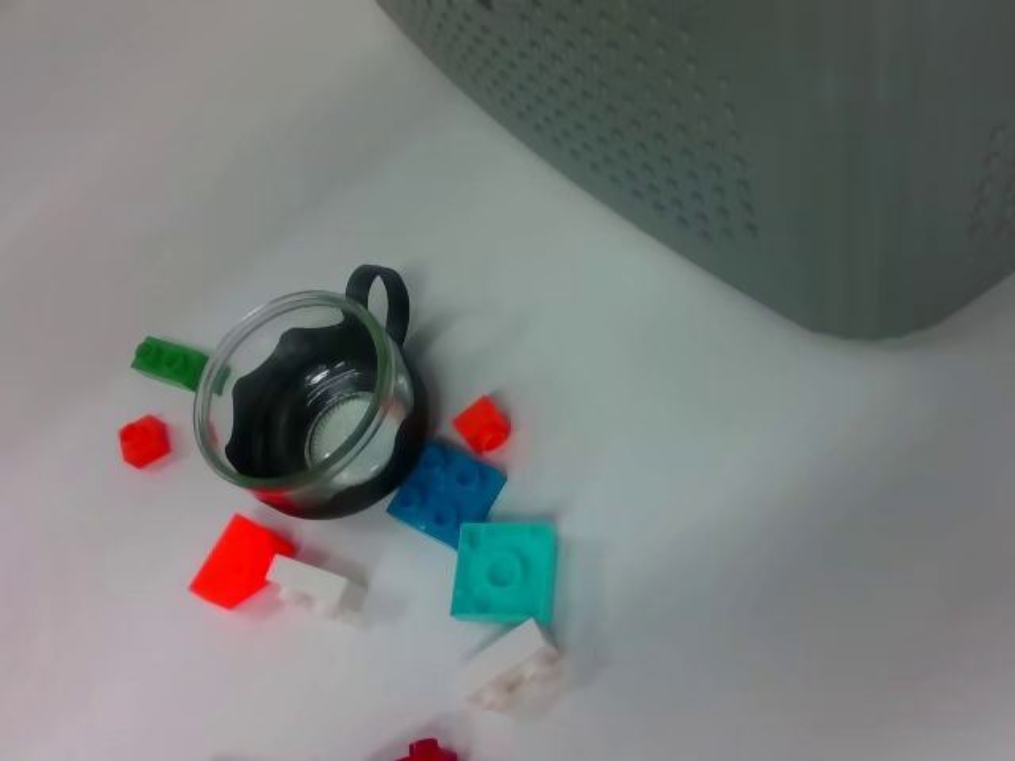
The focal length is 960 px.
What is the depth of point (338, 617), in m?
0.337
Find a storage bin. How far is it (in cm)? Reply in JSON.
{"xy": [762, 143], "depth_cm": 23.6}
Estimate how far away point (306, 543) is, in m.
0.356
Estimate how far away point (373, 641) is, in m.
0.330
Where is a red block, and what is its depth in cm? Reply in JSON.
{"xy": [240, 558], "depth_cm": 34.6}
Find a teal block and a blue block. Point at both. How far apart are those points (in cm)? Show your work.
Teal block: at (505, 573), depth ~ 31.4 cm
Blue block: at (446, 490), depth ~ 33.5 cm
Difference across the image ~ 3.2 cm
Depth difference = 33.5 - 31.4 = 2.1 cm
Distance = sqrt(difference across the image**2 + depth difference**2) = sqrt(3.2**2 + 2.1**2) = 3.8 cm
